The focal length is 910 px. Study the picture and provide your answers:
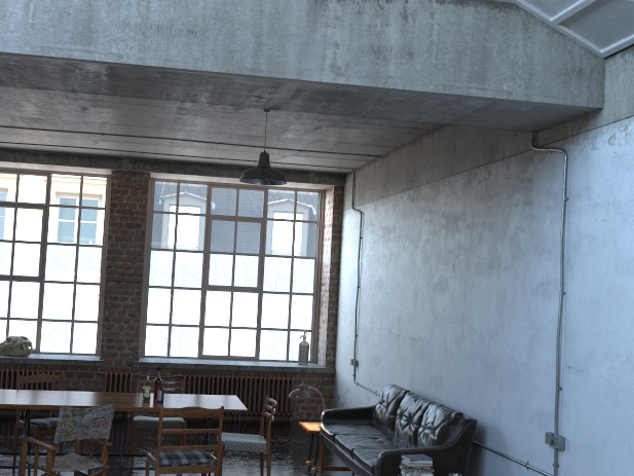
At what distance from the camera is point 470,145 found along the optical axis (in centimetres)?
889

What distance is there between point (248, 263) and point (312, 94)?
28.9ft

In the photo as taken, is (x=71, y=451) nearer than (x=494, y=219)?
No

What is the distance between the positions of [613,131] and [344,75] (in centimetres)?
186

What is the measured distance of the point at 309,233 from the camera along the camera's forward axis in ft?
49.8

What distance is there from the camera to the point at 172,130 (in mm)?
11043

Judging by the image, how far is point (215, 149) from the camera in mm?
12497

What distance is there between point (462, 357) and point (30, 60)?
16.2 ft

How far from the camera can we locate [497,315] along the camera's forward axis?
795 centimetres

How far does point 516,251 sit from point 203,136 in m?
5.05

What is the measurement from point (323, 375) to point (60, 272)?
175 inches

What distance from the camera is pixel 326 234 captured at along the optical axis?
48.8 ft

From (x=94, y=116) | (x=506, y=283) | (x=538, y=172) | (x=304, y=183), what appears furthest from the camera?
(x=304, y=183)

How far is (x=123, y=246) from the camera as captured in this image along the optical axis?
1383 centimetres

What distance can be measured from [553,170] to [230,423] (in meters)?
7.97

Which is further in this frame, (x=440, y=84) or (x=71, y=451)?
(x=71, y=451)

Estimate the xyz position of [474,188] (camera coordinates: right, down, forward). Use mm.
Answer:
(1505, -472, 8710)

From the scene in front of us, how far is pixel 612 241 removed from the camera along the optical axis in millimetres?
6074

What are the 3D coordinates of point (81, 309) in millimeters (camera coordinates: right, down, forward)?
(-3719, 1137, 14423)

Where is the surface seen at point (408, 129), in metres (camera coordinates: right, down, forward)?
(1.02, -1.21, 10.16)

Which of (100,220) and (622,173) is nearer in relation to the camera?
(622,173)

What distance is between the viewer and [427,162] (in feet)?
33.4

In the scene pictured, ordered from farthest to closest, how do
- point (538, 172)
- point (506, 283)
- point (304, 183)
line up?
point (304, 183)
point (506, 283)
point (538, 172)
